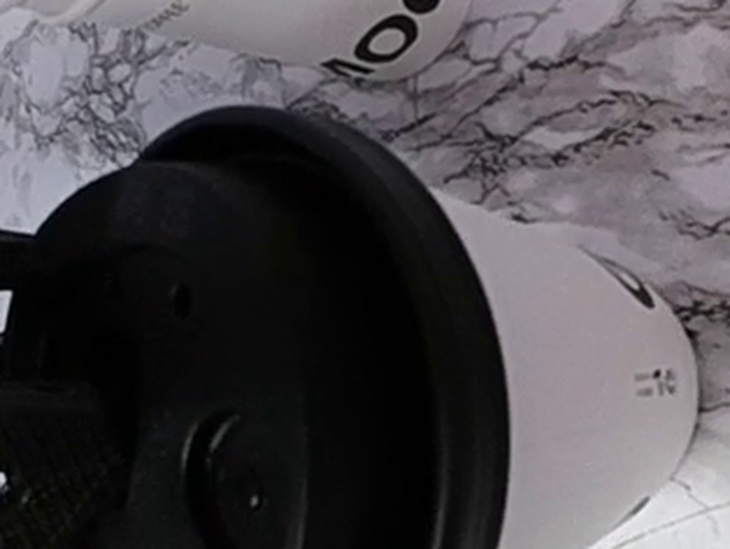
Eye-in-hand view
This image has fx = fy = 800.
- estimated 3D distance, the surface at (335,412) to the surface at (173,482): 1.2 inches
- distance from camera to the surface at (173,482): 4.0 inches
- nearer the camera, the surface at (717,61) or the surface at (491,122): the surface at (717,61)
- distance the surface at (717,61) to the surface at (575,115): 1.6 inches
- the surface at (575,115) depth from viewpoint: 8.0 inches
